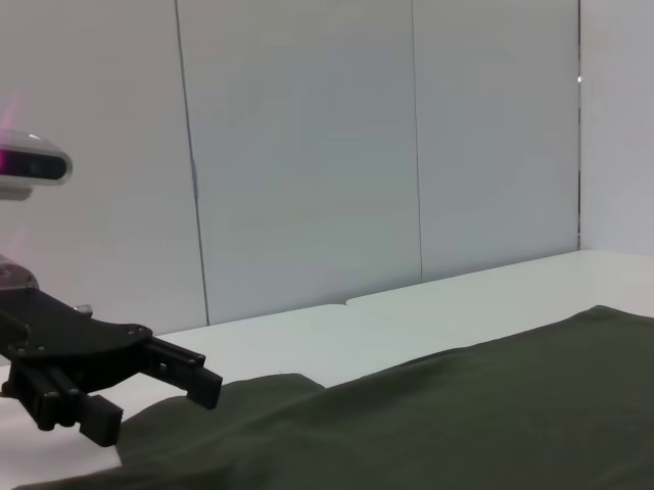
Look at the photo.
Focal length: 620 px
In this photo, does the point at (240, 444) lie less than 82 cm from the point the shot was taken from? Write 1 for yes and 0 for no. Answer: 1
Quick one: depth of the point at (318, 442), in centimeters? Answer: 47.4 cm
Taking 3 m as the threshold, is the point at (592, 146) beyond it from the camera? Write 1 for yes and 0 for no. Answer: 0
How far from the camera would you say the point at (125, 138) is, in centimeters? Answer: 78.7 cm
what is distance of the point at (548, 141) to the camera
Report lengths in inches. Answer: 46.3 in
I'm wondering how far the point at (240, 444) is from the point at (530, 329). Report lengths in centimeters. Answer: 41.5 cm
